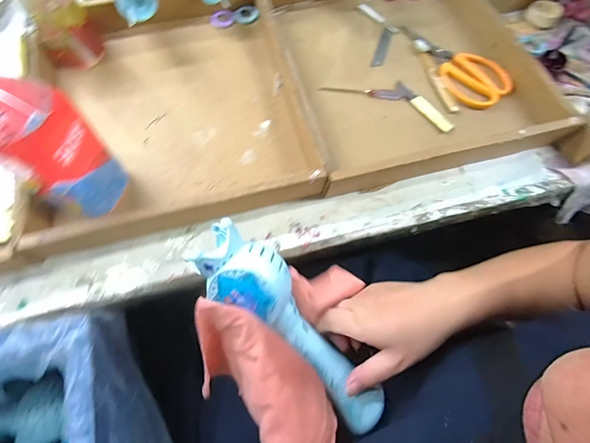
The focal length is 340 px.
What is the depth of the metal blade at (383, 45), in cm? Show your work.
Opposite edges: (388, 30), (375, 67)
True span ≈ 6.4 cm
Span in pixels = √((388 − 375)² + (67 − 30)²) = 39 px
Depth = focal length × true span / span in pixels = 340 × 6.4 / 39 = 55.8 cm
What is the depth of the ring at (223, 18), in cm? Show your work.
Opposite edges: (209, 19), (235, 19)
True span ≈ 4.4 cm
Span in pixels = 235 − 209 = 26 px
Depth = focal length × true span / span in pixels = 340 × 4.4 / 26 = 57.5 cm
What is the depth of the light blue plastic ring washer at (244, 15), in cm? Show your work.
Opposite edges: (232, 14), (259, 14)
True span ≈ 4.5 cm
Span in pixels = 259 − 232 = 27 px
Depth = focal length × true span / span in pixels = 340 × 4.5 / 27 = 56.7 cm
